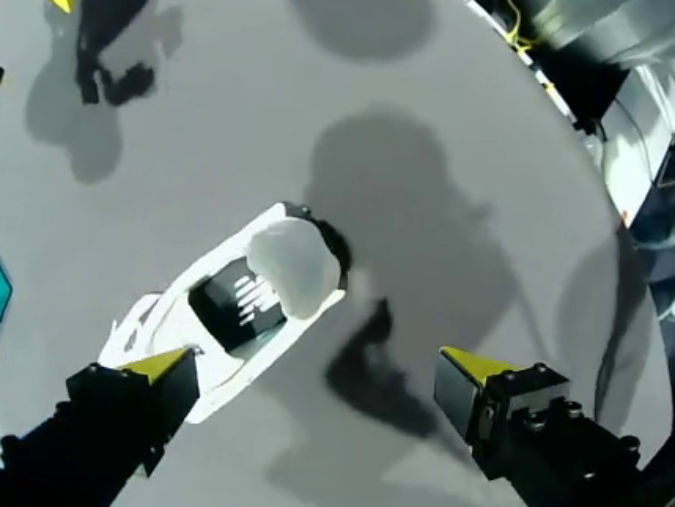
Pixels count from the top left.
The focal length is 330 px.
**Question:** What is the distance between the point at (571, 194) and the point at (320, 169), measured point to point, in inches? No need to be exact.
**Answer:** 10in.

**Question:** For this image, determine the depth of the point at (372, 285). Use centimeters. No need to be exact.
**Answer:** 28cm.

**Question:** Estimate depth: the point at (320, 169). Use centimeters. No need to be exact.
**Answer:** 27cm.

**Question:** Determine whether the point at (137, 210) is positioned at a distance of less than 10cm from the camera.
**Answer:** No.

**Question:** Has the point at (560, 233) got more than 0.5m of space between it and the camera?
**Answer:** No.

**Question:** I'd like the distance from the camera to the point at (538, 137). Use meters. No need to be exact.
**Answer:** 0.26m.

